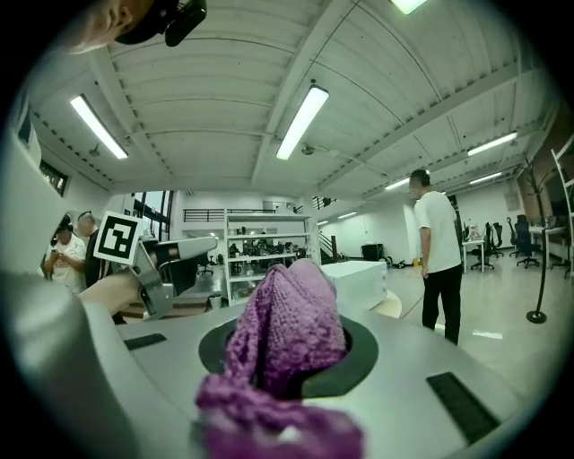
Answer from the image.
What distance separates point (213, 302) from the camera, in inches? 93.6 inches
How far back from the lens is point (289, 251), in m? 3.368 meters
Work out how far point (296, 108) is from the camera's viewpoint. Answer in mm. 1444 millimeters
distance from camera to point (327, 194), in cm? 410.4 centimeters
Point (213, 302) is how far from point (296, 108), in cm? 363.8 centimeters
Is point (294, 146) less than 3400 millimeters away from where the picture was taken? yes
